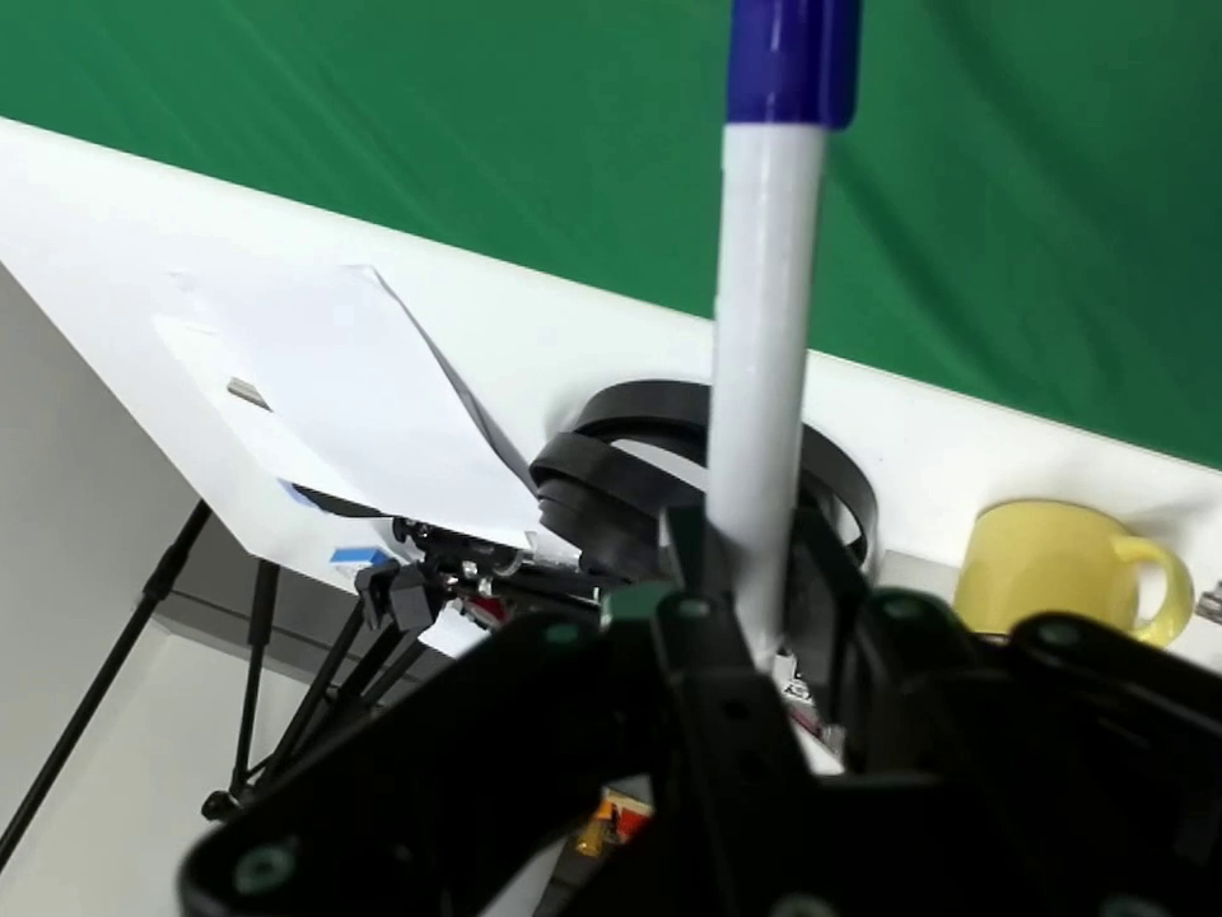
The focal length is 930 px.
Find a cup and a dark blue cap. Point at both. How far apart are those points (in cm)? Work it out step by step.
Cup: at (1055, 558), depth ~ 46.4 cm
Dark blue cap: at (778, 80), depth ~ 13.0 cm
Gap across the image ~ 23.1 cm
Depth gap = 46.4 - 13.0 = 33.4 cm
Distance = sqrt(gap across the image**2 + depth gap**2) = sqrt(23.1**2 + 33.4**2) = 40.6 cm
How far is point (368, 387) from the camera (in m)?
0.67
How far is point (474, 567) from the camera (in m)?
0.88
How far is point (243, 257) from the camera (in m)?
0.58
